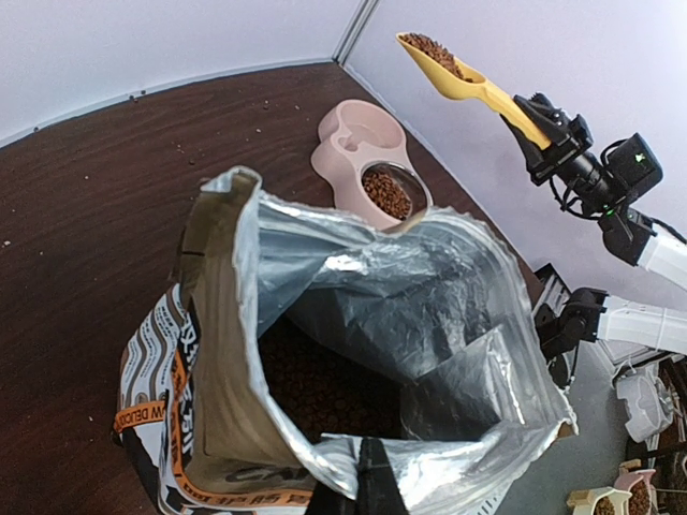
The point at (459, 26) has a depth from the camera of 60.1 cm.
From the viewpoint of this photo, the point at (560, 483) is 46.1 cm away.
In camera coordinates, the point at (446, 131) has a depth of 74.4 cm.
The estimated depth of the point at (243, 122) from the camera is 54.5 cm.
Between the point at (602, 74) and the point at (632, 237), the one more in the foreground is the point at (632, 237).
Along the camera's viewing axis, the point at (333, 200) is 54.3 cm out.
